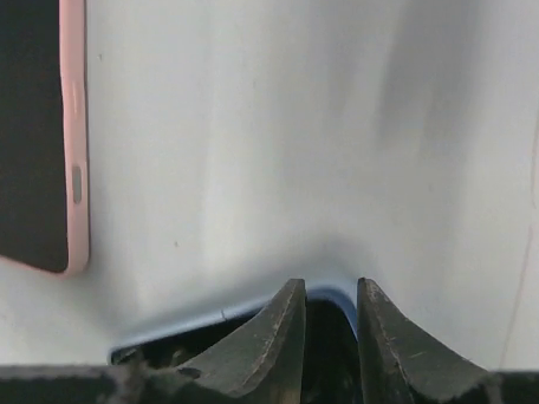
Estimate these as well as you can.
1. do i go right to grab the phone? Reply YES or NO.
NO
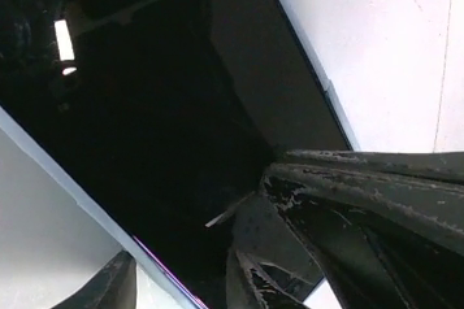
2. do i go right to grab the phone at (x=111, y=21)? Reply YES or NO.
NO
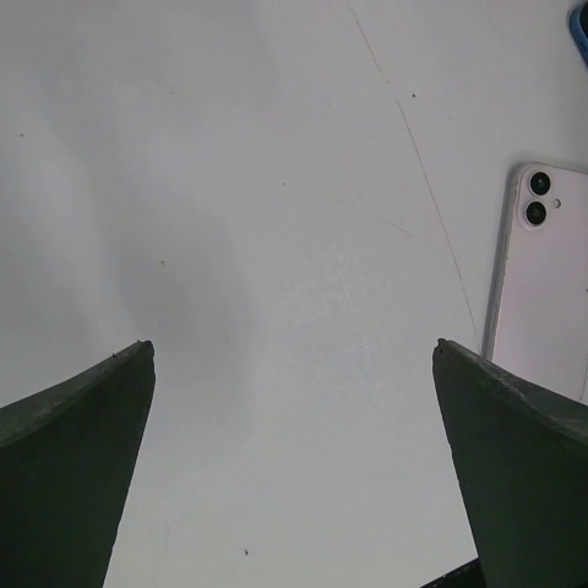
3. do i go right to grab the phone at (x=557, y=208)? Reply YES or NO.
YES
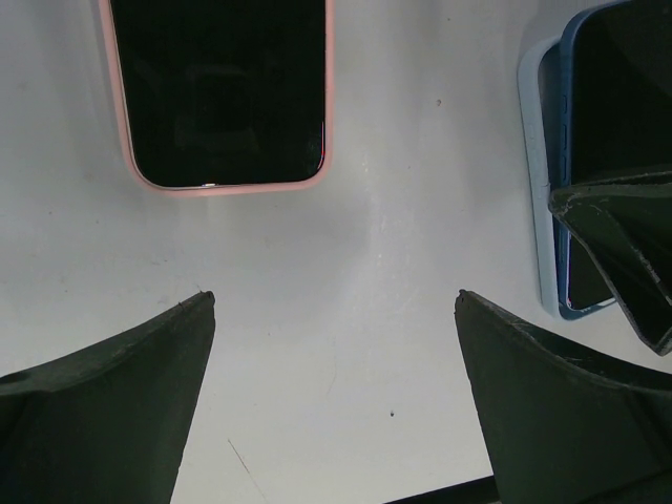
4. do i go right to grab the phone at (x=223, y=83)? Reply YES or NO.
NO
